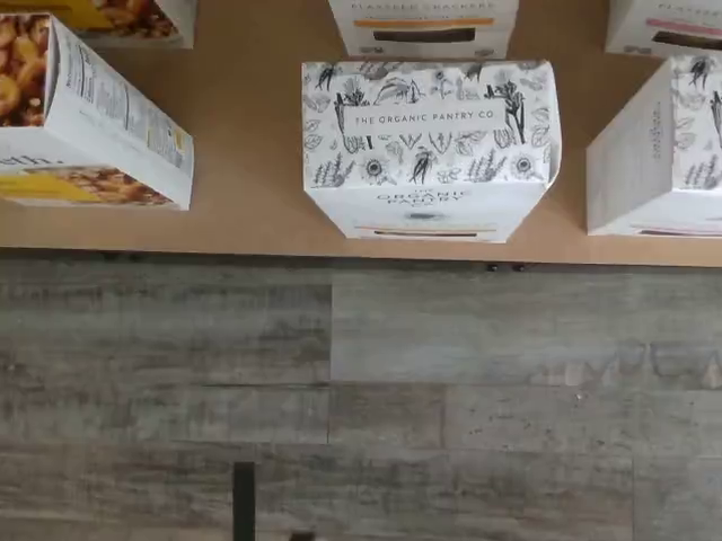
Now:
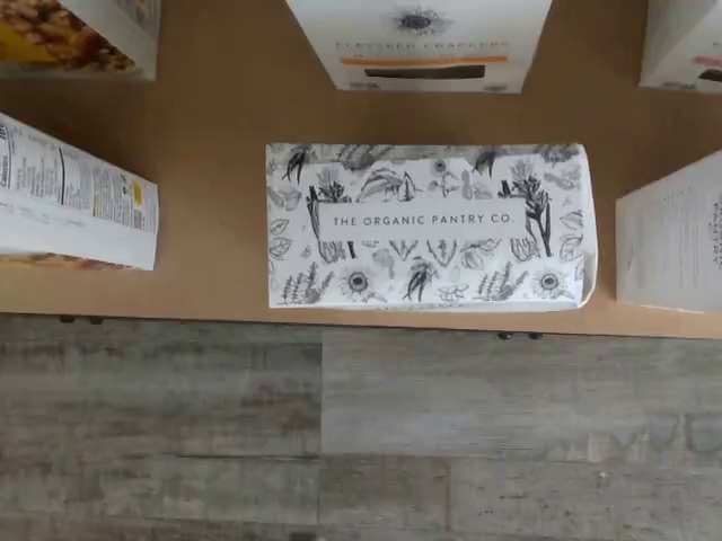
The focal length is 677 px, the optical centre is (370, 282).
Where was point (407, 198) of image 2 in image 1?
[413, 101]
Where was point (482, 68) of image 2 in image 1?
[472, 31]
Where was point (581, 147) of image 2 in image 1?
[548, 62]
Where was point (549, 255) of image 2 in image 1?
[524, 142]
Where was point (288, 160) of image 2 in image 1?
[319, 74]
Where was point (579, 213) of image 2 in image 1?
[546, 109]
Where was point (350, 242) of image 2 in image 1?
[368, 137]
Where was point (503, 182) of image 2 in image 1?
[488, 86]
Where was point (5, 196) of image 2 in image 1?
[89, 109]
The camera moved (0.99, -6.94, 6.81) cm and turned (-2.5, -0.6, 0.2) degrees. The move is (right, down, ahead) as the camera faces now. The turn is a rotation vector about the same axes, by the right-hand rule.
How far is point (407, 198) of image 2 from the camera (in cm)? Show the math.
In image 1: (413, 101)
Lens distortion: small
With the camera's turn undone = (413, 101) rotated by (2.5, 0.6, -0.2) degrees = (420, 69)
Shift in y = 69 − 198 = -129 px
Pixels from centre = 69 − 282 = -213 px
Depth = (focal length × move down − pixels from centre × move ahead) / shift = (677 × (-6.94) − (-213) × 6.81) / (-129) = (-4698.38 − (-1450.53)) / (-129) = -3247.85 / (-129) = 25.2 cm
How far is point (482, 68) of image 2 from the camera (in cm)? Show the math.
In image 1: (472, 31)
Lens distortion: small
With the camera's turn undone = (472, 31) rotated by (2.5, 0.6, -0.2) degrees = (480, -4)
Shift in y = -4 − 68 = -72 px
Pixels from centre = -4 − 282 = -286 px
Depth = (focal length × move down − pixels from centre × move ahead) / shift = (677 × (-6.94) − (-286) × 6.81) / (-72) = (-4698.38 − (-1947.66)) / (-72) = -2750.72 / (-72) = 38.2 cm
